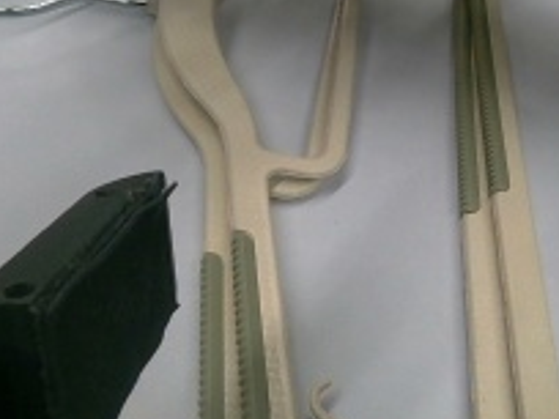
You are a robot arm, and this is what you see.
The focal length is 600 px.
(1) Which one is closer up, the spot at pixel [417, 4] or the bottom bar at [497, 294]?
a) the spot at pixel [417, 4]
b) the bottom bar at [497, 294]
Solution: b)
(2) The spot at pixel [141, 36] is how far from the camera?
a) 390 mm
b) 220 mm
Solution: b)
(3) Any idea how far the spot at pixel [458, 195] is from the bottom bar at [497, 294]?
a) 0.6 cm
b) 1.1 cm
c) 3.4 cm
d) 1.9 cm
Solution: c)
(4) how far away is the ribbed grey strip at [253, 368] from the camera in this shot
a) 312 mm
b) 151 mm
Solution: b)
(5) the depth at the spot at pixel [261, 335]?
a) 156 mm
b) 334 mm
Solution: a)
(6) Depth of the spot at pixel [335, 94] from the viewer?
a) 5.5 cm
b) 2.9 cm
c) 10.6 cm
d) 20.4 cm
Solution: d)
